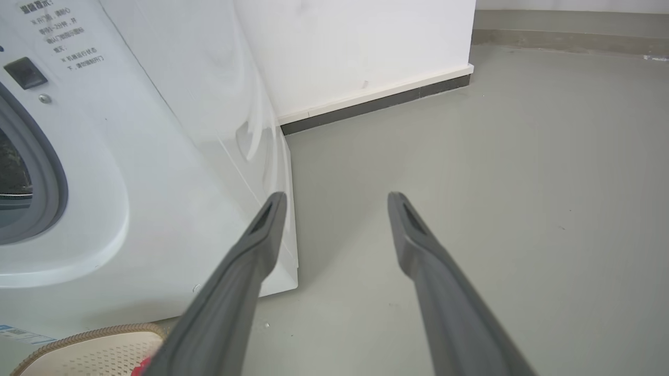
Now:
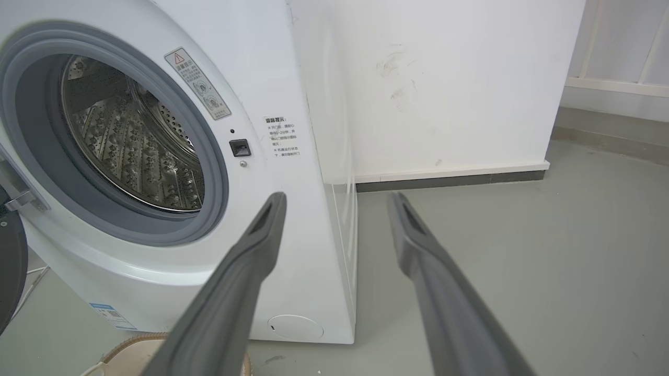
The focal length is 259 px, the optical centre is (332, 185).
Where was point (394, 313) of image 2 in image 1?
[337, 248]
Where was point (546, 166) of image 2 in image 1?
[471, 69]
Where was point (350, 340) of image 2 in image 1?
[293, 285]
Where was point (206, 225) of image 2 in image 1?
[50, 203]
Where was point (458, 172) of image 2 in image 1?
[386, 91]
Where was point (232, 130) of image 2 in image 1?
[2, 48]
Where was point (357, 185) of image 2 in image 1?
[283, 126]
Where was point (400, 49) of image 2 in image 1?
out of view
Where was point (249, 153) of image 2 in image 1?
[43, 80]
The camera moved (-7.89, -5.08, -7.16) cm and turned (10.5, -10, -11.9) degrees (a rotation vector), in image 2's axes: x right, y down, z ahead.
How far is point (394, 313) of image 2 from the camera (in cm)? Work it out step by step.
In image 1: (337, 248)
Lens distortion: small
Without the rotation = (337, 248) rotated by (-10.5, 10, 11.9) degrees = (365, 307)
Parallax in x = 365 − 394 = -29 px
Pixels from centre = 365 − 332 = 33 px
Depth = (focal length × move right − pixels from centre × move ahead) ÷ parallax = (259 × (-7.89) − 33 × (-7.16)) ÷ (-29) = (-2043.51 − (-236.28)) ÷ (-29) = -1807.23 ÷ (-29) = 62.3 cm
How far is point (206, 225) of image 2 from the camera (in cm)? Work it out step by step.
In image 1: (50, 203)
Lens distortion: too large to triangulate
Depth ≈ 41.3 cm
